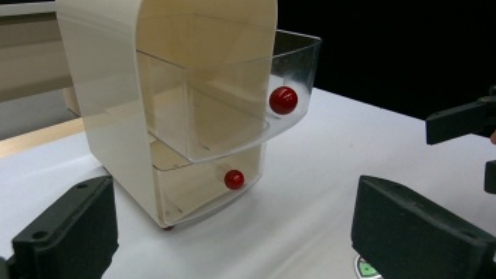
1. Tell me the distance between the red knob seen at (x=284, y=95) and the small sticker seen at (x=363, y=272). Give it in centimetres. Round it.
16
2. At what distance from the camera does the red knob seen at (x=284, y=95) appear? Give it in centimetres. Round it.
19
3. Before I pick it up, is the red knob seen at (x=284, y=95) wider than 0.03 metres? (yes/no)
no
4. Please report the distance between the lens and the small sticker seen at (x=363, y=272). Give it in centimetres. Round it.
25
